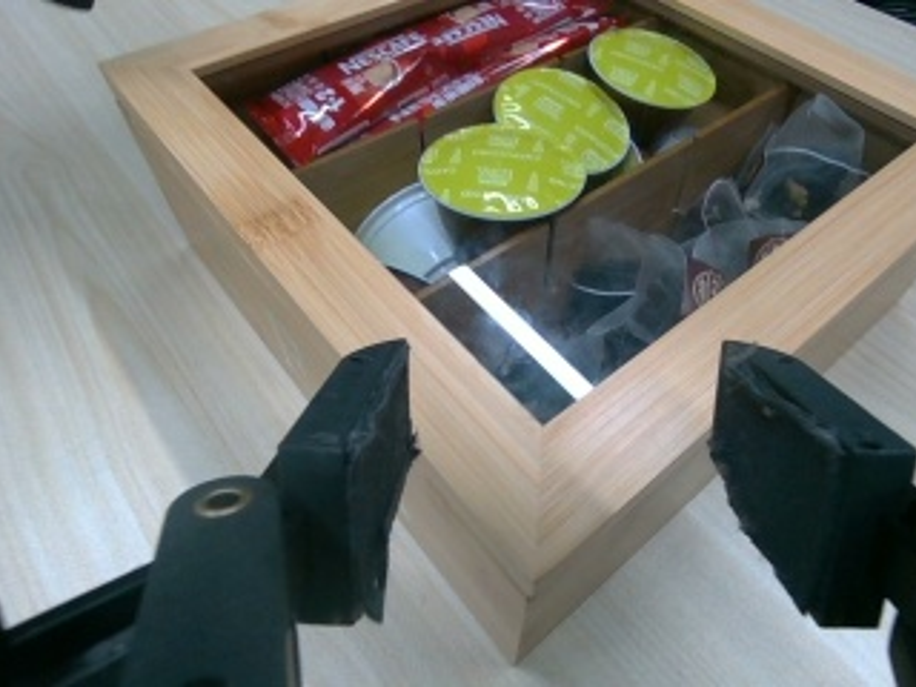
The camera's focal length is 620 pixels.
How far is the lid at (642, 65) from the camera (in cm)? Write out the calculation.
True span ≈ 5.3 cm
Opposite edges: (589, 47), (714, 89)
Span in the image = √((714 - 589)² + (89 - 47)²) = 132 px
Distance = focal length × true span / span in the image = 620 × 5.3 / 132 = 24.9 cm
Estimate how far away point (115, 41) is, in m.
0.390
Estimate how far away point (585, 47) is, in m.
0.254
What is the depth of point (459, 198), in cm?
18.7
